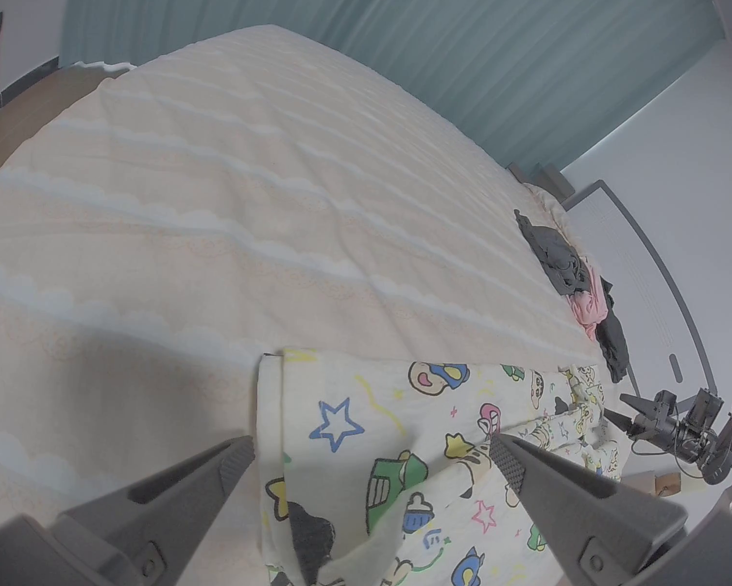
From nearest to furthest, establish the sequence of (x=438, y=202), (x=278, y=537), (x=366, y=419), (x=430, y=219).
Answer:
(x=278, y=537) < (x=366, y=419) < (x=430, y=219) < (x=438, y=202)

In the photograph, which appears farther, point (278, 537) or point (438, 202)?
point (438, 202)

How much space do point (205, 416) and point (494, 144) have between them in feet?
6.311

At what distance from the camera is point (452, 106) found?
121.5 centimetres

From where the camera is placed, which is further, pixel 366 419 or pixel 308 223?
pixel 308 223

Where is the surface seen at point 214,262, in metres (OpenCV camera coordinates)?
(-0.089, -0.019, 0.136)

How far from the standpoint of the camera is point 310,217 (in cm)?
19.7

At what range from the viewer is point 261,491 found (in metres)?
0.088

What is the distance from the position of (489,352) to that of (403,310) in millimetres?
112

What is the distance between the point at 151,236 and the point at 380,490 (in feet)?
0.623

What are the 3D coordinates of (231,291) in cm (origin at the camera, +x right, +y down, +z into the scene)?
(-7.6, -0.2, 13.3)

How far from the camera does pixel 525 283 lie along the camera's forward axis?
16.19 inches

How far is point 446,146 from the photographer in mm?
617

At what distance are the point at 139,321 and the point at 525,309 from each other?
17.42 inches

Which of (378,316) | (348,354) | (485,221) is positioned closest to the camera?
(348,354)

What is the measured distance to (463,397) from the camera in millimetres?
168

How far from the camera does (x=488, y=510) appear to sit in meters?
0.123

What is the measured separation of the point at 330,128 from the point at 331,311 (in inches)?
10.85

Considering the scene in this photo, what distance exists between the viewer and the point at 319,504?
0.088m

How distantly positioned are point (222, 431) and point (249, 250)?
107 mm

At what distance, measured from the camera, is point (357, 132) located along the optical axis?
34.5cm

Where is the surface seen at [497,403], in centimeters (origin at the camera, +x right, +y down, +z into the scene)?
(11.6, 9.5, 19.2)

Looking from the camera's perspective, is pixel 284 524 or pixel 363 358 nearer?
pixel 284 524
